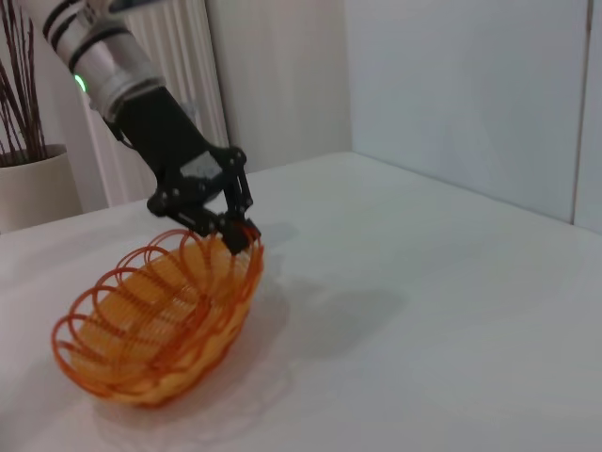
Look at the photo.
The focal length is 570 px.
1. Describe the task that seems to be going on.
A robot arm is gripping an orange woven basket by its rim, seemingly to lift or move it.
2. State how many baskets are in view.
There is one basket.
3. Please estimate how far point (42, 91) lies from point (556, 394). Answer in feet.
The segment joining point (42, 91) and point (556, 394) has a length of 6.8 feet.
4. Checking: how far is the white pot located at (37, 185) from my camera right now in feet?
The white pot located at (37, 185) appears at a camera distance of 6.6 feet.
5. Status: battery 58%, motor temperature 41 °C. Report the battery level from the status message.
The battery level is 58%.
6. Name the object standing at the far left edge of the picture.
A pale pot holding dark sticks
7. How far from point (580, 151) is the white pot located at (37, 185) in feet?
The distance of the white pot located at (37, 185) from point (580, 151) is about 6.2 feet.
